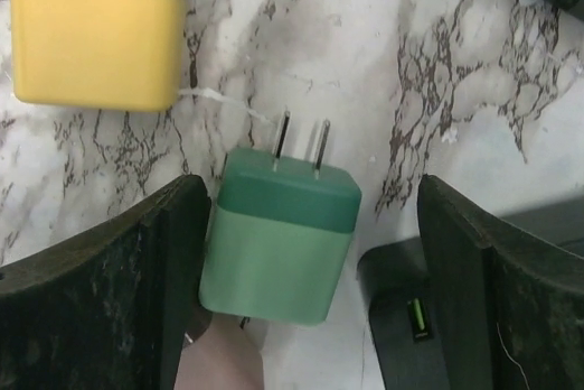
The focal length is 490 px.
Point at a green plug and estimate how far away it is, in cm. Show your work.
Location: (290, 200)
Endpoints: (217, 204), (351, 234)
Apparent span = sqrt((351 - 217)^2 + (234 - 204)^2) = 137 px
Actual span: about 4.0 cm
Distance from the camera = focal length * actual span / apparent span = 490 * 4.0 / 137 = 14.3 cm
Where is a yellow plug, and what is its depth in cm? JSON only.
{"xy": [99, 6], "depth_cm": 12.2}
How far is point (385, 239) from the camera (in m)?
0.174
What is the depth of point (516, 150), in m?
0.177
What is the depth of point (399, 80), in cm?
16.6
